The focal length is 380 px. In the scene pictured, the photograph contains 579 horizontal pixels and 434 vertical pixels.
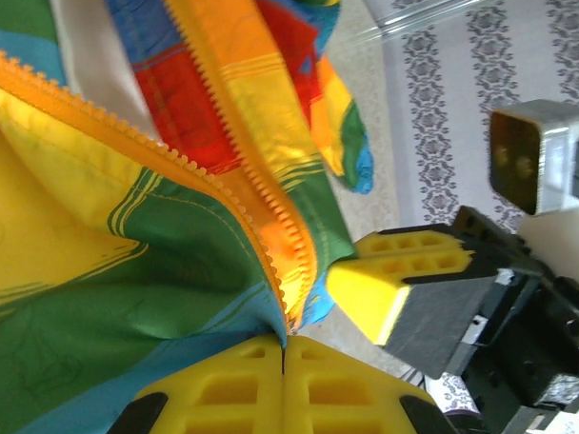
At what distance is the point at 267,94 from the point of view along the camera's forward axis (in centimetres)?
17.5

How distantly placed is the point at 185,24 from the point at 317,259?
0.404 feet

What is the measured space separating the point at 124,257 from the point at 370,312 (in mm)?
104

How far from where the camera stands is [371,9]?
815mm

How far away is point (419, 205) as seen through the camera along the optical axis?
0.800 m

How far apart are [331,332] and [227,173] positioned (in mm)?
302

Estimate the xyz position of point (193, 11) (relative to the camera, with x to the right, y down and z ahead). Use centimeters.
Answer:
(-4.4, -9.4, 16.9)

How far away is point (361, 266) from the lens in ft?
0.558

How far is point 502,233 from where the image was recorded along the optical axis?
19.6cm

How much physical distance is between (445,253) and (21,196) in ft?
0.566

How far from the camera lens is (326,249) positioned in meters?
0.169

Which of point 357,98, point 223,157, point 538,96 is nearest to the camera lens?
point 223,157

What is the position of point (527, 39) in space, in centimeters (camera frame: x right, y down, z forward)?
(46.1, -34.4, 73.1)

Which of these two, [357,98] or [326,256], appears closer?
[326,256]

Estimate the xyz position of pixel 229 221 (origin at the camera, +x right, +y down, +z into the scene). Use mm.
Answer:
(-17, 1, 102)

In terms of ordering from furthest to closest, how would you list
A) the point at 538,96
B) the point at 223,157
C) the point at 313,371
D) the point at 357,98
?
the point at 538,96
the point at 357,98
the point at 223,157
the point at 313,371

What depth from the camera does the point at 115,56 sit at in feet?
0.623

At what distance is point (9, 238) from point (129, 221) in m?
0.044

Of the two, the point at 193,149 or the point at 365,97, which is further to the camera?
the point at 365,97

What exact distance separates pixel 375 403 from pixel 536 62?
0.863m

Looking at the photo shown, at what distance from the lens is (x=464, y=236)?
189 millimetres

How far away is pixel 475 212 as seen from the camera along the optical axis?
8.36 inches

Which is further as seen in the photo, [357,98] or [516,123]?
[357,98]
